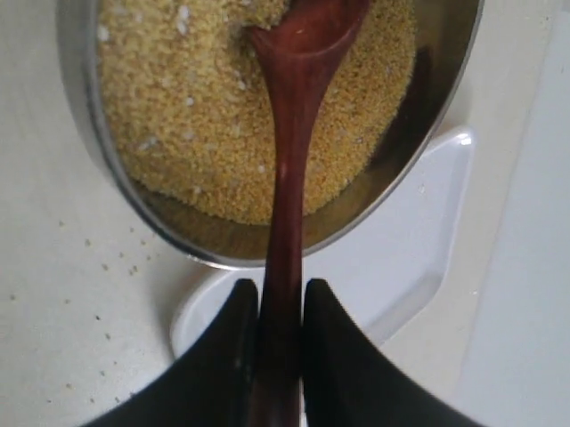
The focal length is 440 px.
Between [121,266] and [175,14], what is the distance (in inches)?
4.52

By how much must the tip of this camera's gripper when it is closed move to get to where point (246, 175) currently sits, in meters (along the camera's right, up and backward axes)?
(-0.011, 0.038, -0.021)

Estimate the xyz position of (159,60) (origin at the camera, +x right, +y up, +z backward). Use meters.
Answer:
(-0.030, 0.033, -0.109)

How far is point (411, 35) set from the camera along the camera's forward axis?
6.59 inches

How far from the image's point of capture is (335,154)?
0.538ft

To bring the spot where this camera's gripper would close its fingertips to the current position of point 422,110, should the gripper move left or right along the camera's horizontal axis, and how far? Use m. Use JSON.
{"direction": "right", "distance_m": 0.055}

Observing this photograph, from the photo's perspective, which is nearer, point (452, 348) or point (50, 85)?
point (50, 85)

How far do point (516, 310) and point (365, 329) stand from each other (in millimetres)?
278

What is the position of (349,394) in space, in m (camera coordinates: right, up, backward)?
(0.010, -0.031, -0.068)

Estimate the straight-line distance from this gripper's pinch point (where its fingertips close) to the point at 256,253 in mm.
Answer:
23

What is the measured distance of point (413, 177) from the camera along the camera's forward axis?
317 millimetres

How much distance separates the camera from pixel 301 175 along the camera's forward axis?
115 millimetres

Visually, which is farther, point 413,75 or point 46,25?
point 413,75

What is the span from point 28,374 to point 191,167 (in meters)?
0.124

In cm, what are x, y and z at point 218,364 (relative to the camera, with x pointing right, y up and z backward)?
(-1.1, -2.9, -7.6)

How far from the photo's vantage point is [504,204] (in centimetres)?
48.2

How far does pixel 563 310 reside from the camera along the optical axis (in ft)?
1.605

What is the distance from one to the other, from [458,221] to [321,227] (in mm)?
268

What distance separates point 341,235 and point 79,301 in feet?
0.360

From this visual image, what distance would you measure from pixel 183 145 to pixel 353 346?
69 millimetres

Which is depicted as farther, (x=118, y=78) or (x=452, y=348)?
(x=452, y=348)

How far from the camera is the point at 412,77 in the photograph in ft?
0.567

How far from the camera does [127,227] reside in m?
0.180

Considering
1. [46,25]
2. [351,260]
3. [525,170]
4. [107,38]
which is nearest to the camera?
[107,38]

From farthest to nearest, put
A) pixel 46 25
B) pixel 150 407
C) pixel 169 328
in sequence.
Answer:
pixel 169 328, pixel 46 25, pixel 150 407

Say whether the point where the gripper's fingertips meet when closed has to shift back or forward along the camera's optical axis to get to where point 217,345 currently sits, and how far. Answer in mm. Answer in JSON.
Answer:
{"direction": "back", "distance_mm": 38}

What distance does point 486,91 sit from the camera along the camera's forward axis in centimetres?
33.8
